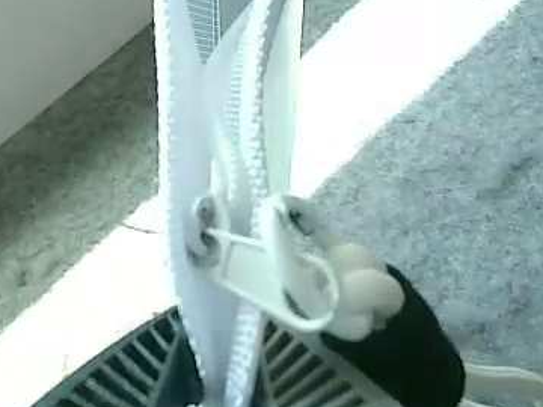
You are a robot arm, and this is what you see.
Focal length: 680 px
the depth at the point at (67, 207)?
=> The point at (67, 207) sits about 41.3 centimetres away.
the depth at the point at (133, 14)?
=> The point at (133, 14) sits about 52.0 centimetres away.
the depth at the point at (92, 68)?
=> The point at (92, 68) sits about 51.3 centimetres away.
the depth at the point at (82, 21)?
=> The point at (82, 21) sits about 49.5 centimetres away.
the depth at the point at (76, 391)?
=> The point at (76, 391) sits about 10.4 centimetres away.
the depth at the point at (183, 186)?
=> The point at (183, 186) sits about 11.2 centimetres away.
